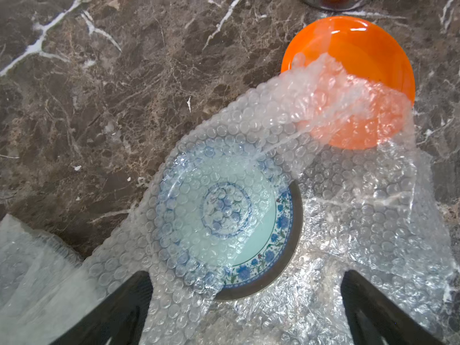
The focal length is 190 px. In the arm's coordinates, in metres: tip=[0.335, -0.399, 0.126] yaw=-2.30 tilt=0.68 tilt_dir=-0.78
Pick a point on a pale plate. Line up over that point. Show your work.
Pale plate: at (258, 239)
Where the gripper would land: (241, 247)
Offset right in the picture ≈ 0.017 m
Offset up in the picture ≈ 0.008 m
Picture right, in the arm's axes = (cos(yaw), sin(yaw)) = (cos(-2.30), sin(-2.30)) = (-0.666, -0.746)
Picture up, in the arm's axes = (-sin(yaw), cos(yaw)) = (0.746, -0.666)
Move = offset right * picture right + offset up * picture up = 0.017 * (-0.666, -0.746) + 0.008 * (0.746, -0.666) = (-0.005, -0.018) m
Target = tip + move = (0.335, -0.399) + (-0.005, -0.018) = (0.330, -0.417) m
Length of the move = sqrt((-0.005)^2 + (-0.018)^2) = 0.019 m
Already lined up (within 0.02 m)? 0.019 < 0.02, so yes
